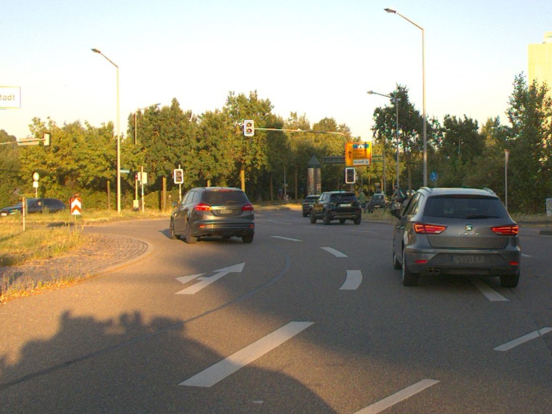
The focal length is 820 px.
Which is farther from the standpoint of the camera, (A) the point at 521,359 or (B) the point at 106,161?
(B) the point at 106,161

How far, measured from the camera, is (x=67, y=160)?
79.6 metres

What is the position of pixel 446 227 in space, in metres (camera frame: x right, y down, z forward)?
(2.32, 0.27, 11.02)

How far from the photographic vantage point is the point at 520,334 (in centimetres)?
806

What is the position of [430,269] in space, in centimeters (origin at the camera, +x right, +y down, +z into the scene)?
(210, 81, 1103)

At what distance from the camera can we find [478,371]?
21.5 feet

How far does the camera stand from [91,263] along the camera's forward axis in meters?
15.0

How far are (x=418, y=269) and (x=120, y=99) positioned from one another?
153 feet

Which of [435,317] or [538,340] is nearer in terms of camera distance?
[538,340]

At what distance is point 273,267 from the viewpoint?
48.7ft

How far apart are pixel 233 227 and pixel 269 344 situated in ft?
45.1

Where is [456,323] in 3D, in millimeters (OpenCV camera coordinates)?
(1925, 1191, 8673)

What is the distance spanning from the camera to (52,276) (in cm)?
1312

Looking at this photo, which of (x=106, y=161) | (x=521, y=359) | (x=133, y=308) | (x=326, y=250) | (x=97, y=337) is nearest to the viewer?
(x=521, y=359)

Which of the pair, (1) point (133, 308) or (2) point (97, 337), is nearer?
(2) point (97, 337)

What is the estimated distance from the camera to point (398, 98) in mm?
75873

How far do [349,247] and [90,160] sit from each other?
59.6 metres

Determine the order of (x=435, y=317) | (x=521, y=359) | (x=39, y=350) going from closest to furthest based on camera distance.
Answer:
1. (x=521, y=359)
2. (x=39, y=350)
3. (x=435, y=317)

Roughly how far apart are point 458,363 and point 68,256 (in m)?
11.3

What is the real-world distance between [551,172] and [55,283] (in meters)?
37.6

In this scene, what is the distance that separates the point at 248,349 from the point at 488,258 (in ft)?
15.1

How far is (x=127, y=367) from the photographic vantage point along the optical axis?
689cm

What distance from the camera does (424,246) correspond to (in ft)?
36.4
